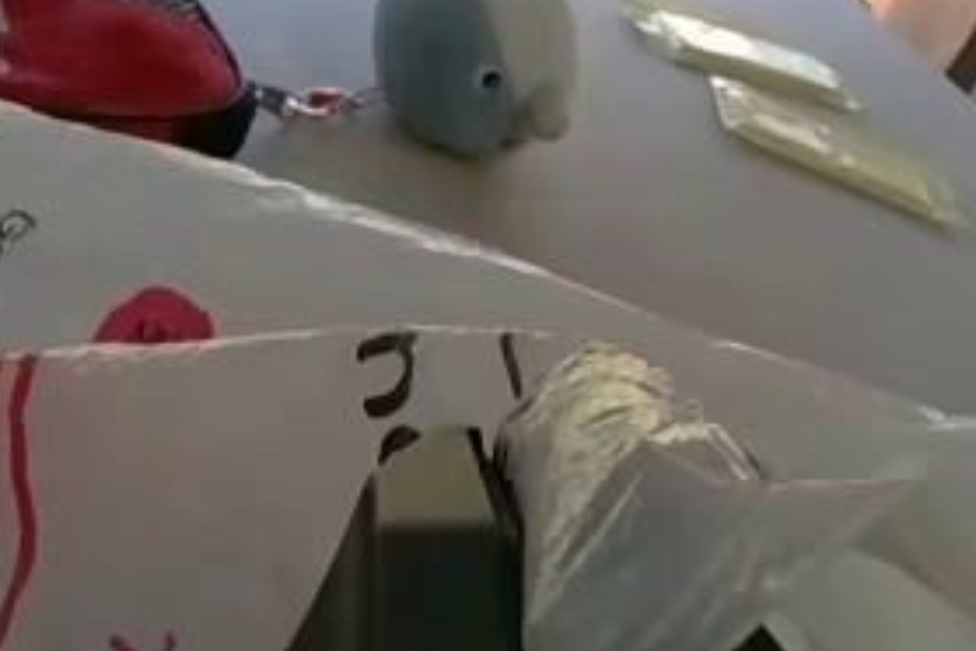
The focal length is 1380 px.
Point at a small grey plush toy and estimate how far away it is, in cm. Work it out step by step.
Pixel: (474, 15)
Endpoints: (376, 33), (575, 33)
Apparent span = 575 - 376 = 199 px
True span ≈ 7.0 cm
Depth = focal length * true span / apparent span = 1380 * 7.0 / 199 = 48.5 cm
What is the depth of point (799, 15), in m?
0.795
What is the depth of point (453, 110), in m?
0.480
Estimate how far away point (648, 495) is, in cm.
7.1
